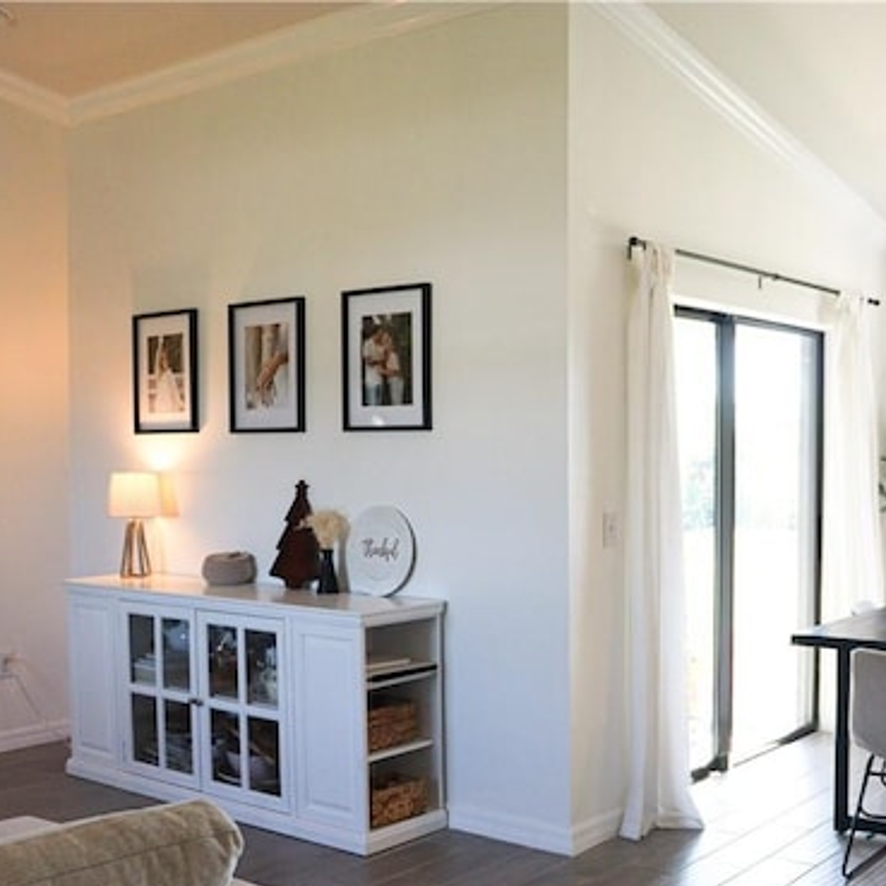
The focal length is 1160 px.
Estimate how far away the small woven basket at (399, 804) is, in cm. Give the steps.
Edges: (370, 800), (429, 800)
True size ≈ 21.7 cm
Apparent size = 429 − 370 = 59 px
Distance from the camera = focal length × true size / apparent size = 1160 × 21.7 / 59 = 426.6 cm
